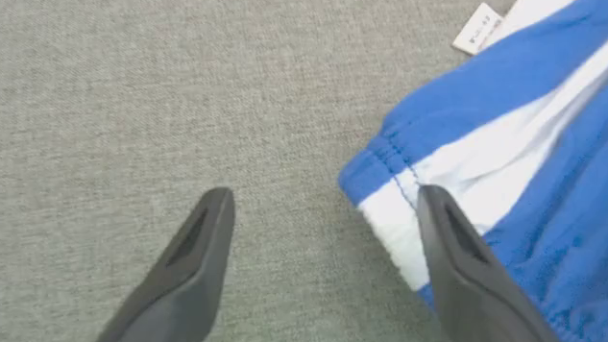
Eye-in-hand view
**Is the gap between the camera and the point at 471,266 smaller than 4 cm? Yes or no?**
no

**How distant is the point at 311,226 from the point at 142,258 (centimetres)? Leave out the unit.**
5.2

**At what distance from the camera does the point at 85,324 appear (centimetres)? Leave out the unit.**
13.2

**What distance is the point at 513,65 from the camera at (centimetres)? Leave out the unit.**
15.4

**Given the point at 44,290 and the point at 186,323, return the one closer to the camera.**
point at 186,323

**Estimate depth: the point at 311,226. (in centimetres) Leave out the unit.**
14.6

